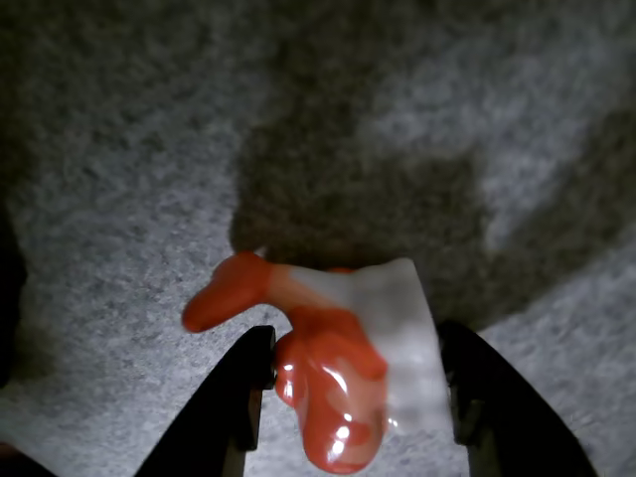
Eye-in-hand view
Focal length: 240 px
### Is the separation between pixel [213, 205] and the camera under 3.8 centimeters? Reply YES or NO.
NO

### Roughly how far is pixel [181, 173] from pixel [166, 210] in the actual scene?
approximately 1.6 centimeters

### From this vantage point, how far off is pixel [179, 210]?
approximately 9.1 centimeters

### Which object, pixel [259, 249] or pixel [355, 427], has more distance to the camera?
pixel [259, 249]

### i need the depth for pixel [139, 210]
approximately 9.1 centimeters

